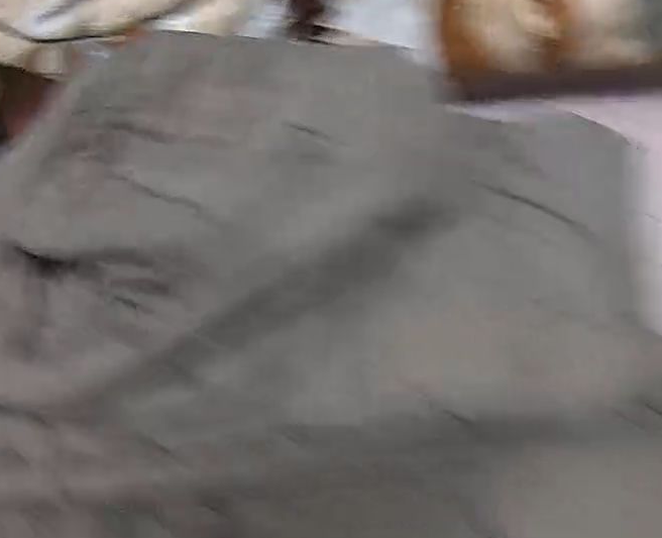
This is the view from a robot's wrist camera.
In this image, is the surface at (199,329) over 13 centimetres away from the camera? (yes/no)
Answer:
yes
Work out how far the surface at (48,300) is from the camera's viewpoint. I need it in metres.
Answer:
That's 0.240 metres.
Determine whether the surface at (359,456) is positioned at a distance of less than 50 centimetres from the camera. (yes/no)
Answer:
yes
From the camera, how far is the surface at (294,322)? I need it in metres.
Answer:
The camera is 0.198 metres from the surface at (294,322).
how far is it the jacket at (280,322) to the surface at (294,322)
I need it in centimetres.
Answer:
About 0.5 centimetres.
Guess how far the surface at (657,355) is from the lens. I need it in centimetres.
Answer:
Approximately 20.6 centimetres.
